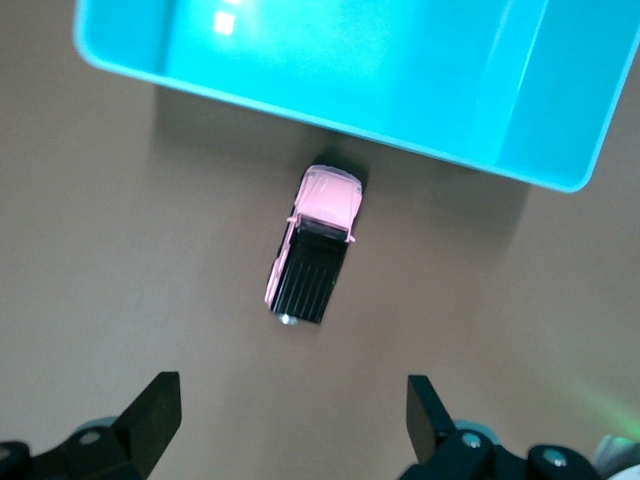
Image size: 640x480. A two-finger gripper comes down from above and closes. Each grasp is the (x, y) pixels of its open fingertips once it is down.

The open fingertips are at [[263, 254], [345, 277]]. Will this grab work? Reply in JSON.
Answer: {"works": true}

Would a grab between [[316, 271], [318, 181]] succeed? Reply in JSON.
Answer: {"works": false, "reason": "too_narrow"}

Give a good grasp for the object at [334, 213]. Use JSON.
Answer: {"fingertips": [[272, 228], [353, 253]]}

